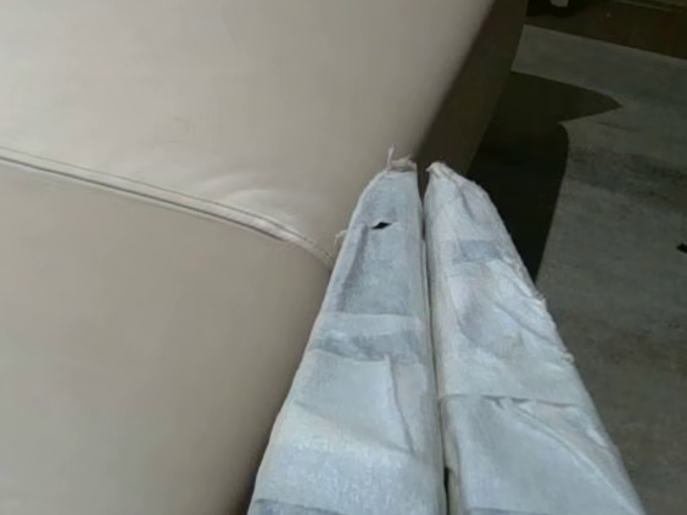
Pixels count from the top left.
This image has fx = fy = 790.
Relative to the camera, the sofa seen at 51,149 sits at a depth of 53.2 centimeters.
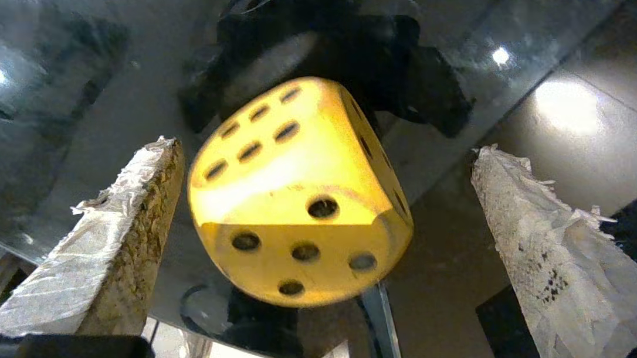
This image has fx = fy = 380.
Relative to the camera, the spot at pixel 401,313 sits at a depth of 20.7 centimeters.
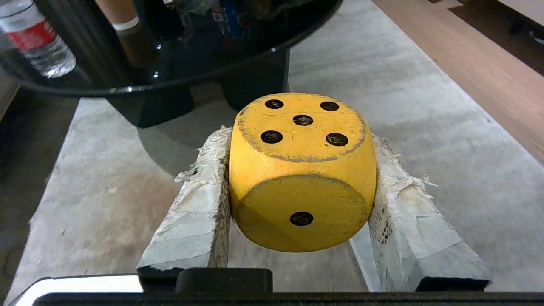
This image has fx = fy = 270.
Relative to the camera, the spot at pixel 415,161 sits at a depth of 83.8 centimeters.
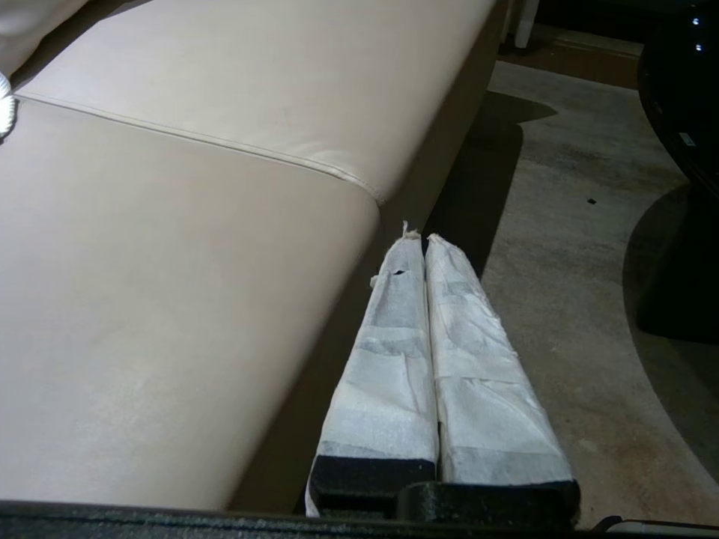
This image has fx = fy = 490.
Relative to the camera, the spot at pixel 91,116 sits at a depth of 56.0 centimeters.
